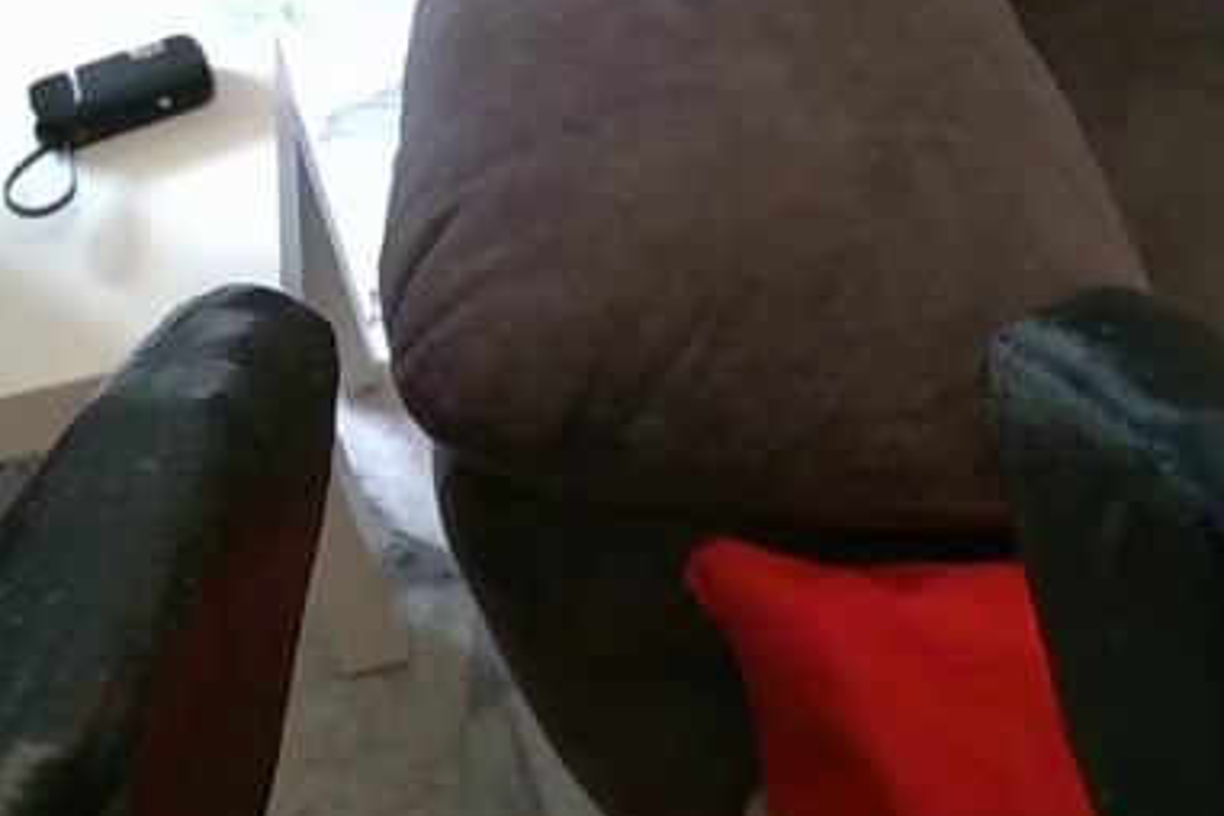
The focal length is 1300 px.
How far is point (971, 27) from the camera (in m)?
0.507
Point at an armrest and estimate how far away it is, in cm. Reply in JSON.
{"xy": [743, 159], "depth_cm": 40.2}
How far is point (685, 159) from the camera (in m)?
0.402
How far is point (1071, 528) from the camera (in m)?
0.086
